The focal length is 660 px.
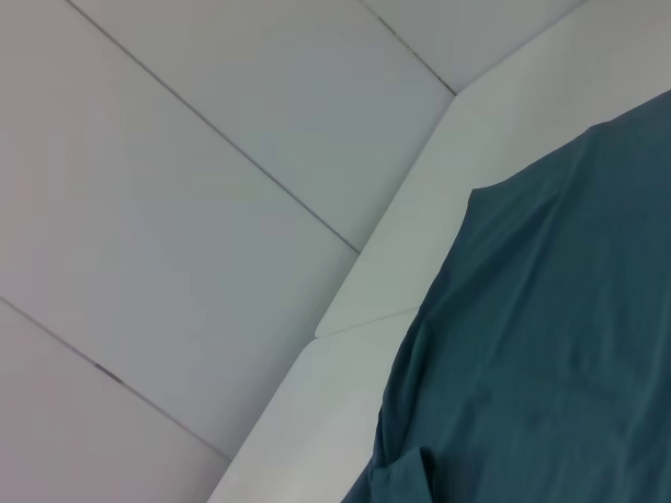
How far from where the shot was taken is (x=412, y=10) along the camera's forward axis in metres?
1.15

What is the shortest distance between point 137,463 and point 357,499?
452 millimetres

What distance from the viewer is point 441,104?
1247 millimetres

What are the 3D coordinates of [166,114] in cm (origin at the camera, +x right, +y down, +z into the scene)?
(-25.7, -20.8, 101.6)

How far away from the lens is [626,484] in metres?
0.37

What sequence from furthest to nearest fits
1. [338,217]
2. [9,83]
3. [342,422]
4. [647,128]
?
1. [338,217]
2. [9,83]
3. [342,422]
4. [647,128]

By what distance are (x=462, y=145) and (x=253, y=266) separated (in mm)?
382

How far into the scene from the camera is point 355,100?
46.01 inches

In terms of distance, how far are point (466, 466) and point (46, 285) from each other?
64.0cm

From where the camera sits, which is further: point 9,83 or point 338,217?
point 338,217

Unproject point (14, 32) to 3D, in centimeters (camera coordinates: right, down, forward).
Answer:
(-44.2, -30.3, 92.9)

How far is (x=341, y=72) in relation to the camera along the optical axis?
3.807ft

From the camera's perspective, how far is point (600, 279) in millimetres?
515

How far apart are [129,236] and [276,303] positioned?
0.25 meters

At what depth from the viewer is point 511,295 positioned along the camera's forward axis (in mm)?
612

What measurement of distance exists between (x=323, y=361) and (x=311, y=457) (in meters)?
0.20

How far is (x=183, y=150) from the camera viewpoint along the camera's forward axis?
1.02m

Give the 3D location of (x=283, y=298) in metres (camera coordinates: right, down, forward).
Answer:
(-0.084, 0.076, 1.065)

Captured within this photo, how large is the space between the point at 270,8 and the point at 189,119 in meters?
0.24

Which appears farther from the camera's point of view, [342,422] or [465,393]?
[342,422]

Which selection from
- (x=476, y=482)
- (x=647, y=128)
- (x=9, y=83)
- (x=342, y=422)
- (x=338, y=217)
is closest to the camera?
(x=476, y=482)

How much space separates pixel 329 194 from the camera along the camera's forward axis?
113.3cm
